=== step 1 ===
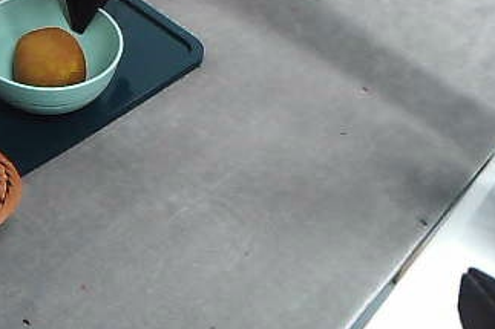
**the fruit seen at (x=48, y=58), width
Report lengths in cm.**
6 centimetres, roughly.

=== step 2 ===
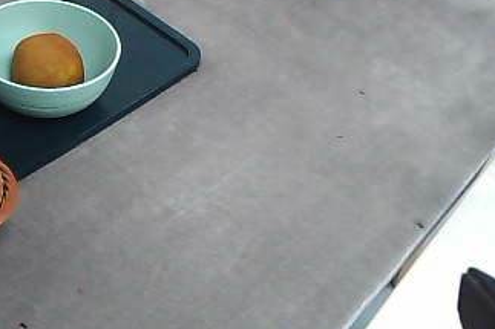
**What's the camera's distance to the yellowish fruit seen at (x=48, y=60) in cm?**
Estimated at 57 centimetres.

